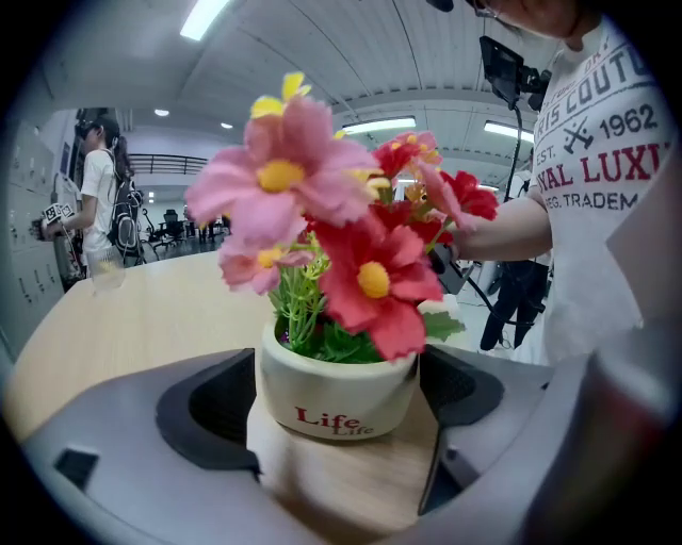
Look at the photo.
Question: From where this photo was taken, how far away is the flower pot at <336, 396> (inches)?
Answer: 2.9

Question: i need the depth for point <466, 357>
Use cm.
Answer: 7.6

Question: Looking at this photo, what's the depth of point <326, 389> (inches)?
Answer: 2.9

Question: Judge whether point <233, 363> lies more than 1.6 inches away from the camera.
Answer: yes

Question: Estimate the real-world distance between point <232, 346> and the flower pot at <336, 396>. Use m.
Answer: 0.183

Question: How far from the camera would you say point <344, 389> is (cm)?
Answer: 7.3

